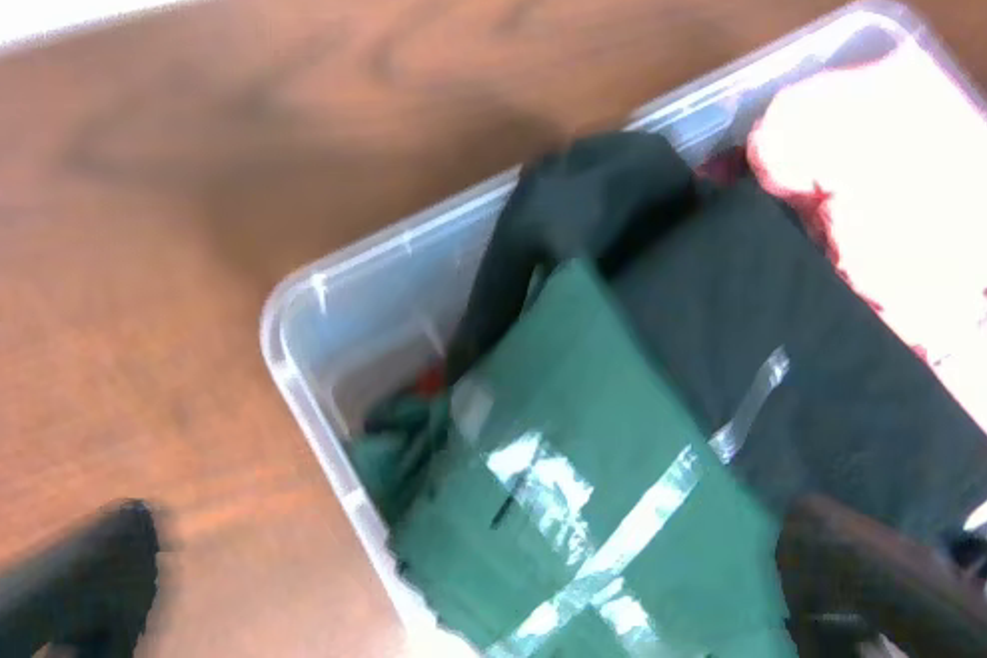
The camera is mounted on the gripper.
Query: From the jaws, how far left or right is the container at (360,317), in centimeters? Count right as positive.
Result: -4.6
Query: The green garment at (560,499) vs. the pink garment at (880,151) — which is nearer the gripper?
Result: green garment
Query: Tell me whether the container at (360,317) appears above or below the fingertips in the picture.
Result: above
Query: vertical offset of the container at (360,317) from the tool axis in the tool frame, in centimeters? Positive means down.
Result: 8.1
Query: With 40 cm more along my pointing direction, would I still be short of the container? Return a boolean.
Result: false
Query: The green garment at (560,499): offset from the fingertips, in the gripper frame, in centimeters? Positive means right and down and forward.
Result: (4.2, 10.6, 11.9)
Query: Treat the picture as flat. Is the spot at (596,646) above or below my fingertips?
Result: below
